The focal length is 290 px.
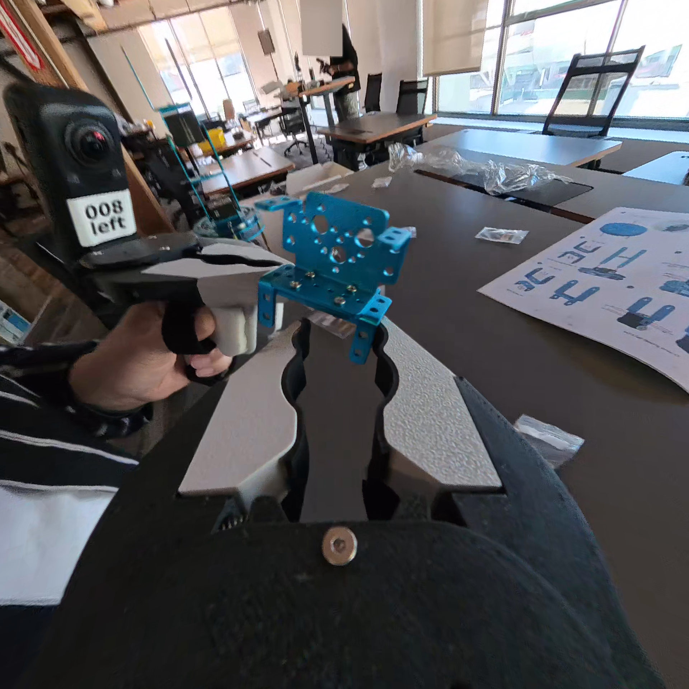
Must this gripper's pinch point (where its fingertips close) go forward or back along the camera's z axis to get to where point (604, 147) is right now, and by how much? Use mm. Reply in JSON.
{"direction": "forward", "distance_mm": 1428}

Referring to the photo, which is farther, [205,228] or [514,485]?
[205,228]

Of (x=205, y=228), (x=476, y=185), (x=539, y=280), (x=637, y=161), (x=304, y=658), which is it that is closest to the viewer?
(x=304, y=658)

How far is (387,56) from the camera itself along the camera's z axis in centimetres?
457.1

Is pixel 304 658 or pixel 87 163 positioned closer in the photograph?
pixel 304 658

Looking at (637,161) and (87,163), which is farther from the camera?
(637,161)

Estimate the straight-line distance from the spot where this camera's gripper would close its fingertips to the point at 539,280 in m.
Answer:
0.31

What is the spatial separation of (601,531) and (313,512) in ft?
0.61

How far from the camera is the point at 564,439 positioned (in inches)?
8.28

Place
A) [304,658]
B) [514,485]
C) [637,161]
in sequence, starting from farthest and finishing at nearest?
[637,161] → [514,485] → [304,658]

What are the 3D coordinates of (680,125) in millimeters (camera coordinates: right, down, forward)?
(2763, -1801, 2377)

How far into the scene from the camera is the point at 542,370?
0.26 m

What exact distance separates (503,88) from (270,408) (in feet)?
16.61

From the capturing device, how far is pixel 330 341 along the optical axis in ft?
1.13

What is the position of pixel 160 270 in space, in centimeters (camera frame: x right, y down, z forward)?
(-10.4, -4.2, 16.2)

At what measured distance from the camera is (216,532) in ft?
0.18

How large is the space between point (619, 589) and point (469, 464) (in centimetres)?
18.6

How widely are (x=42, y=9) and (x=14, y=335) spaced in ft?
18.64

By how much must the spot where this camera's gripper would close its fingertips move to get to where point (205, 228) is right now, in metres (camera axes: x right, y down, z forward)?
(-0.239, -0.189, 0.348)

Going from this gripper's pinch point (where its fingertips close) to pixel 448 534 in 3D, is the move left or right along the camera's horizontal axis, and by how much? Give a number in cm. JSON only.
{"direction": "right", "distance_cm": 2.0}

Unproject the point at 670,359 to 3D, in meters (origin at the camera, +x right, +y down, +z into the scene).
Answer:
(0.267, 0.012, 0.236)

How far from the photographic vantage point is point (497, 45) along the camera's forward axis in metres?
3.35

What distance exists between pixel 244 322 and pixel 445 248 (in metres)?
0.37

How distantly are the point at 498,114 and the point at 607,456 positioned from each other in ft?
16.39

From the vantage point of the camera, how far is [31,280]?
322.6cm

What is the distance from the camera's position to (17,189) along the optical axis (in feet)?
15.14

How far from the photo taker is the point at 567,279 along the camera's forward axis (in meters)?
0.34
